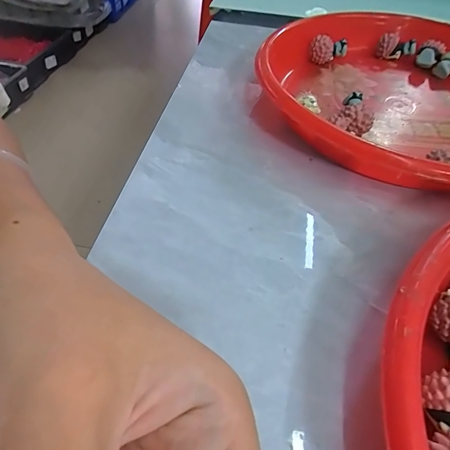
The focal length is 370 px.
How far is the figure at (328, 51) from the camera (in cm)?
28.9
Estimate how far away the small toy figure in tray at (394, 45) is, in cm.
29.6
